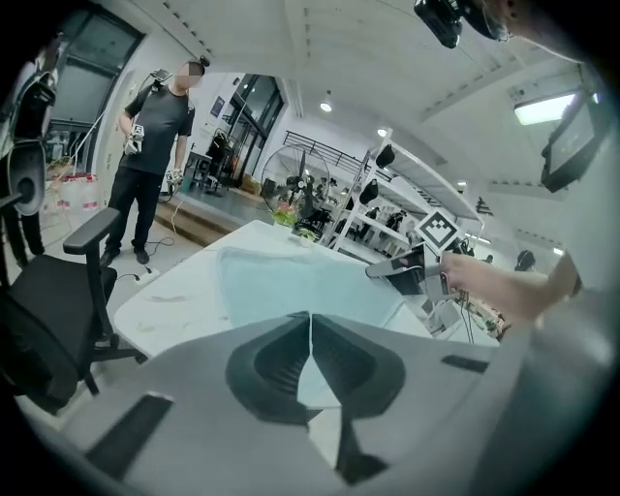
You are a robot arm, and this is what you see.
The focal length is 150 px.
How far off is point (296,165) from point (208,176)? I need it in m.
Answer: 3.201 metres
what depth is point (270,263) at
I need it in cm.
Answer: 38.8 centimetres
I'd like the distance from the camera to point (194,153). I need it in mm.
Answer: 2125 millimetres
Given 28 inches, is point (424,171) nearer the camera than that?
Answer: no
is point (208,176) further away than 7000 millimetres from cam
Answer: no
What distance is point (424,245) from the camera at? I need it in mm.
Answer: 216 millimetres
